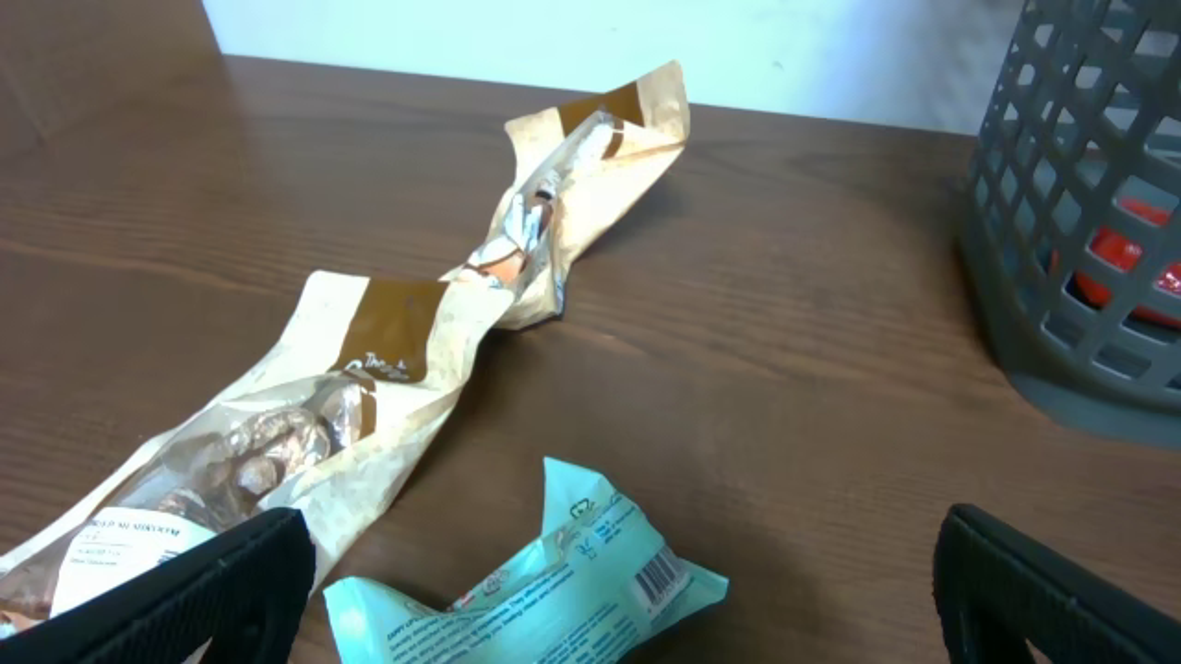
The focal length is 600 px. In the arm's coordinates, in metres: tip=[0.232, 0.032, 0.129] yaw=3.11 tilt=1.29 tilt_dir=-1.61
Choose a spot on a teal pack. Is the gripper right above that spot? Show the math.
Teal pack: pixel (596, 587)
Spot straight below the gripper: below the picture
Offset right in the picture ≈ 0.005 m
Offset up in the picture ≈ 0.038 m
Picture right, in the arm's axes = (cos(yaw), sin(yaw)) = (cos(3.11), sin(3.11)) = (-1.000, 0.032)
Picture up, in the arm's axes = (-sin(yaw), cos(yaw)) = (-0.032, -1.000)
Move = offset right × picture right + offset up × picture up = 0.005 × (-1.000, 0.032) + 0.038 × (-0.032, -1.000) = (-0.006, -0.038) m
New position = tip + move = (0.232, 0.032) + (-0.006, -0.038) = (0.226, -0.006) m
Length of the move = √((-0.006)² + (-0.038)²) = 0.038 m
Lined up (within 0.02 m)? 0.038 ≥ 0.02, so no
